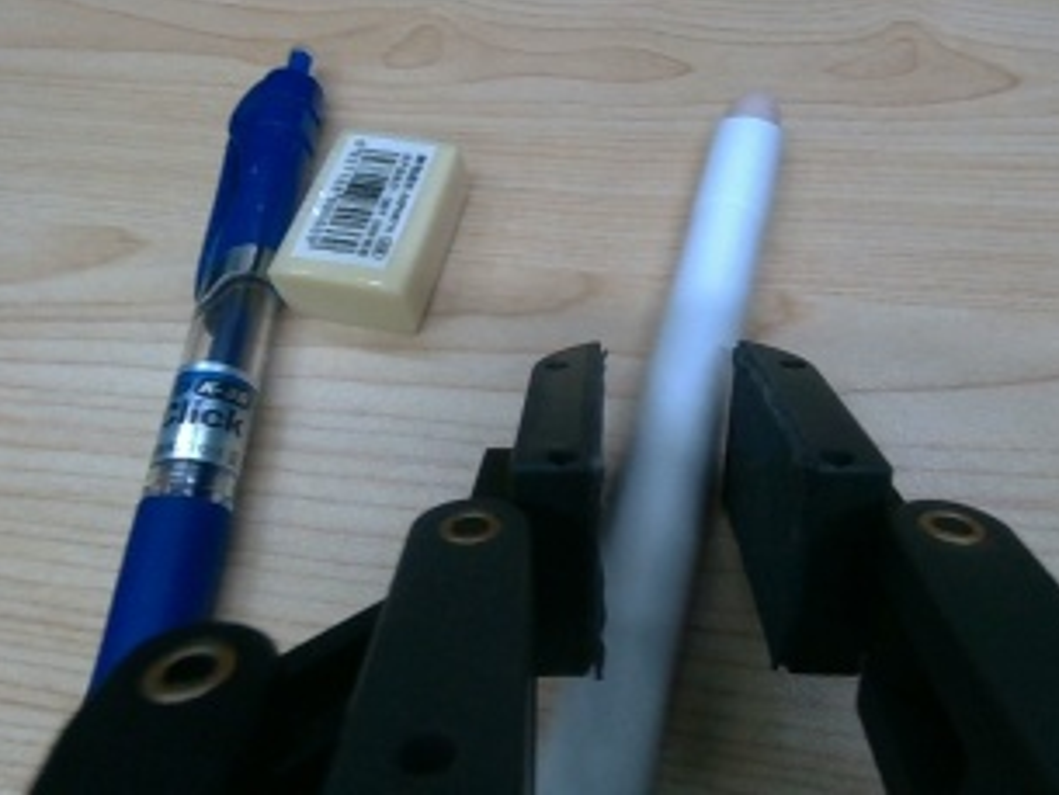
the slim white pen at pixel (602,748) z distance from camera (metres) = 0.077
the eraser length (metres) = 0.033
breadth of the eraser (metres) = 0.024
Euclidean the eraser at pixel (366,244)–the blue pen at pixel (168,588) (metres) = 0.056
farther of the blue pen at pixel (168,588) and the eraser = eraser
